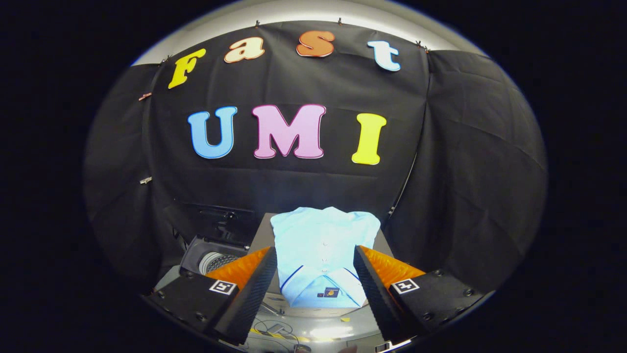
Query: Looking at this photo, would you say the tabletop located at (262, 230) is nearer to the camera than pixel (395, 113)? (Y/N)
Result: Y
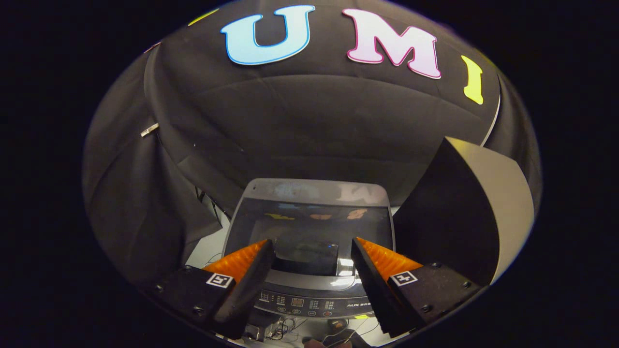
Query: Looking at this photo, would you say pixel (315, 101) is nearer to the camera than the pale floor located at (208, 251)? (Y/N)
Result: Y
